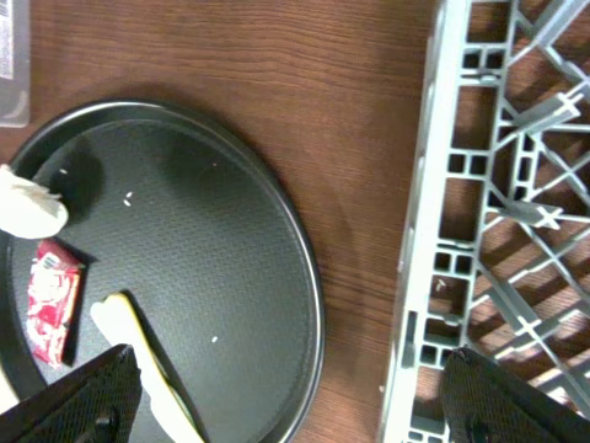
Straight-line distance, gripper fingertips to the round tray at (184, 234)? 27.5 centimeters
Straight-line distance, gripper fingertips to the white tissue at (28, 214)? 35.3 centimeters
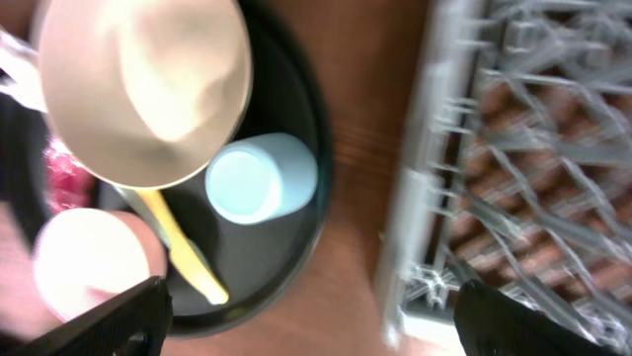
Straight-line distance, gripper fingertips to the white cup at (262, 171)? 12.9 centimeters
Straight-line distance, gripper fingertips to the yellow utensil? 25.8 centimeters
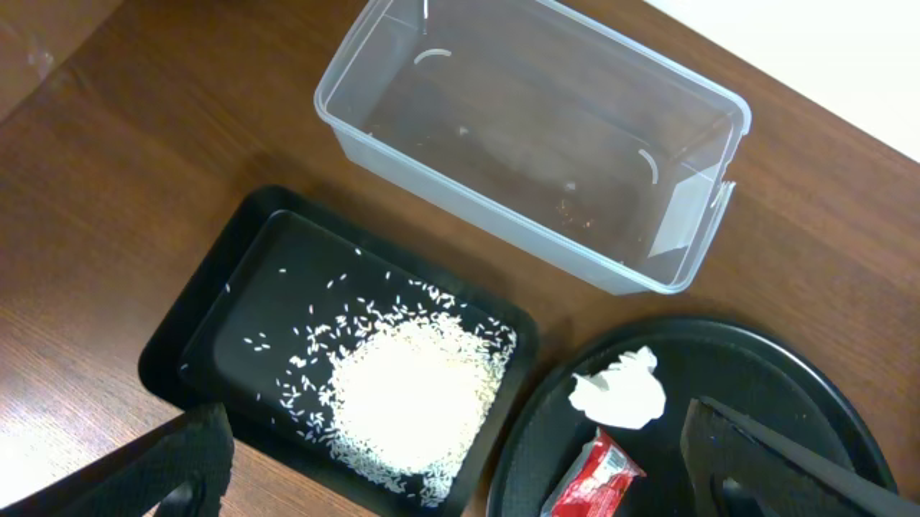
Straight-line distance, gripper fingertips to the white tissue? 32.3 centimeters
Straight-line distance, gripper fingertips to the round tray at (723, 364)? 42.1 centimeters
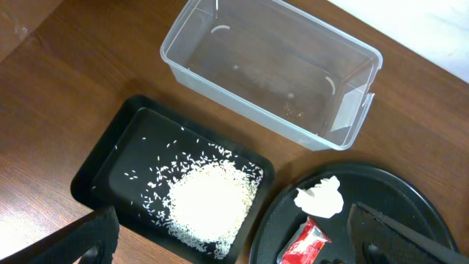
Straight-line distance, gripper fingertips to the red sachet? 34.6 centimeters
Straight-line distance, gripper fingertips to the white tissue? 32.4 centimeters
